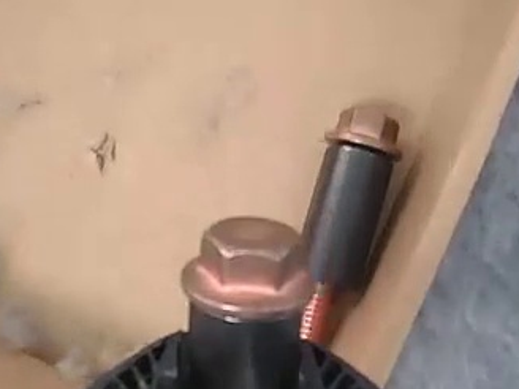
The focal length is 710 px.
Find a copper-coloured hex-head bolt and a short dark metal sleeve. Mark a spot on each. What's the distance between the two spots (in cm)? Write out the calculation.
Copper-coloured hex-head bolt: at (363, 125), depth: about 19.5 cm
Short dark metal sleeve: at (244, 362), depth: about 11.3 cm
Difference in the image plane: about 5.8 cm
Depth difference = 19.5 - 11.3 = 8.2 cm
Total distance = sqrt(difference in the image plane^2 + depth difference^2) = sqrt(5.8^2 + 8.2^2) = 10.0 cm
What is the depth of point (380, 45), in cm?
20.8
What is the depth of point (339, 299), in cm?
20.3
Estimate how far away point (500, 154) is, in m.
0.209
